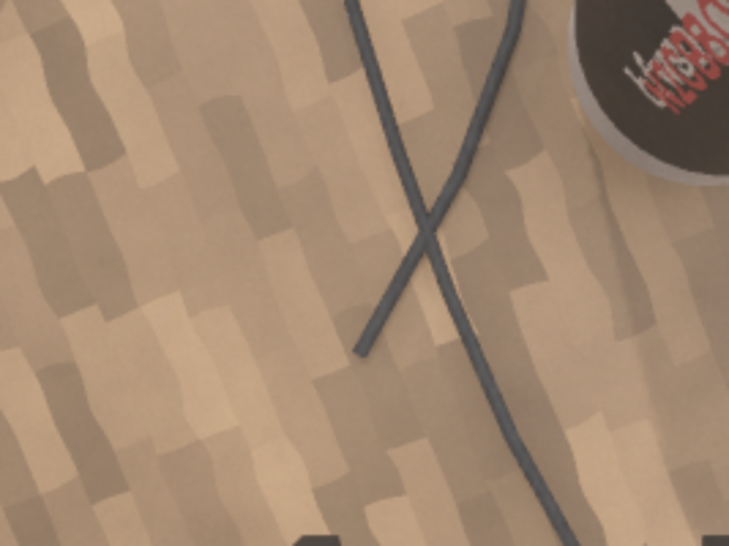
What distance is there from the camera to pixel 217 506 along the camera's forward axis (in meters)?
0.177

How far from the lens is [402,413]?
169mm

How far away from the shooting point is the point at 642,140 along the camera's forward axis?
0.139 meters

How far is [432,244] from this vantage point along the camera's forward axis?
16.5 centimetres

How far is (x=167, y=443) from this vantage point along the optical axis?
0.180 meters

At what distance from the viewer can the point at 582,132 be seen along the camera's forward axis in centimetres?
16.2

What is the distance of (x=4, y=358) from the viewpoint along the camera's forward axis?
0.187 m

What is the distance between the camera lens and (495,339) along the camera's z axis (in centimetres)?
16.5
